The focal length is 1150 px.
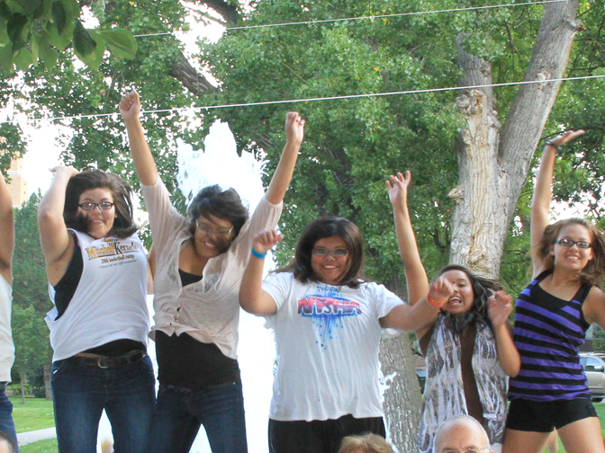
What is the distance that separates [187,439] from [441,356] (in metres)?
1.25

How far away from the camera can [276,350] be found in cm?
520

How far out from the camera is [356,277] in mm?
5346

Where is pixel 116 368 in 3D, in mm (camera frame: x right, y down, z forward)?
(-833, 639, 5089)

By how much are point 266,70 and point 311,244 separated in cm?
1254

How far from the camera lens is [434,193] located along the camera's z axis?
17.7 metres

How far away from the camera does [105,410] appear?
5236mm

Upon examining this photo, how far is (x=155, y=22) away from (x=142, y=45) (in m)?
0.46

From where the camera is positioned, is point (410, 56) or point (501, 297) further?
point (410, 56)

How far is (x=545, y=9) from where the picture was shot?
16937mm

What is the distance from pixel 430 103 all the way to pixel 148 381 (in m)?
11.8

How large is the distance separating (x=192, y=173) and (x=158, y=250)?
35.8 ft

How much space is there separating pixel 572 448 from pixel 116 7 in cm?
1467

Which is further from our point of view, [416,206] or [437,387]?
[416,206]

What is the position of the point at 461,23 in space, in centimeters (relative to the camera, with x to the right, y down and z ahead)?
(212, -271, 1571)

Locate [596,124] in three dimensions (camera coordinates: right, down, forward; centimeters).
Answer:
(487, -168, 1942)

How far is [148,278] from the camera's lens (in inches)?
209

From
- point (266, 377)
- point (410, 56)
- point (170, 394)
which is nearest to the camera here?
point (170, 394)

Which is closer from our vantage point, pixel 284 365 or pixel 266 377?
pixel 284 365

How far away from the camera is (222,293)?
510 cm

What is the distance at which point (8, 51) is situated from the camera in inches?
170

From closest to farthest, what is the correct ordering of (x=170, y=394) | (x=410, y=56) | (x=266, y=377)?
(x=170, y=394), (x=266, y=377), (x=410, y=56)

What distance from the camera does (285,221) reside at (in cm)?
2066
